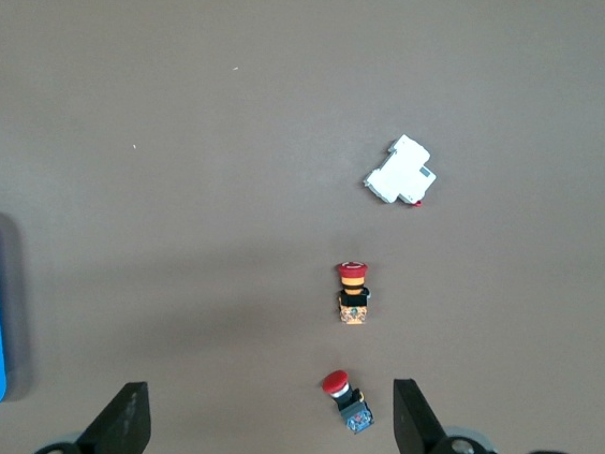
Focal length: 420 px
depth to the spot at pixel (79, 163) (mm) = 546
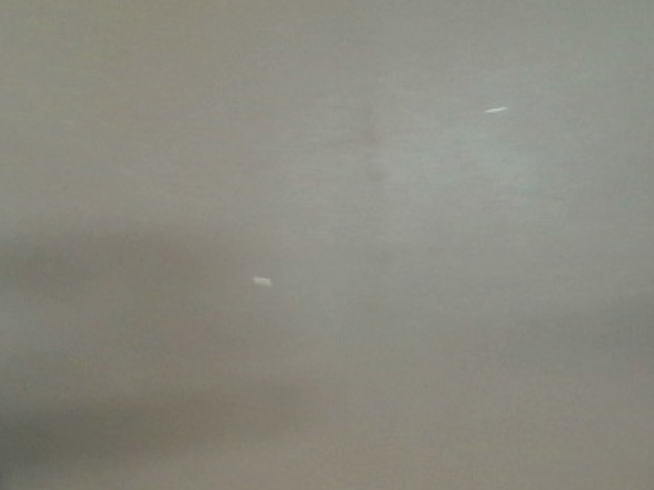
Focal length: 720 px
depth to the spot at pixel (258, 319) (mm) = 412
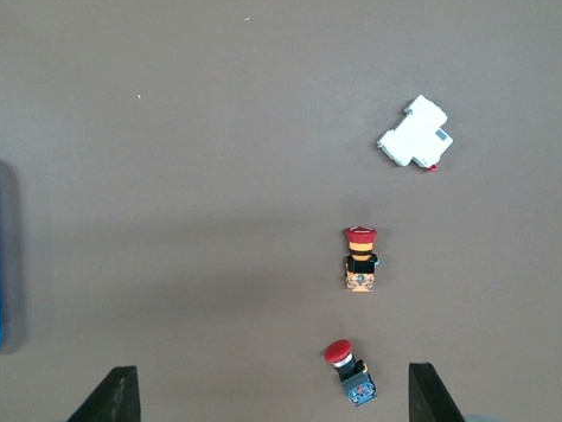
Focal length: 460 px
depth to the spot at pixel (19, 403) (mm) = 650
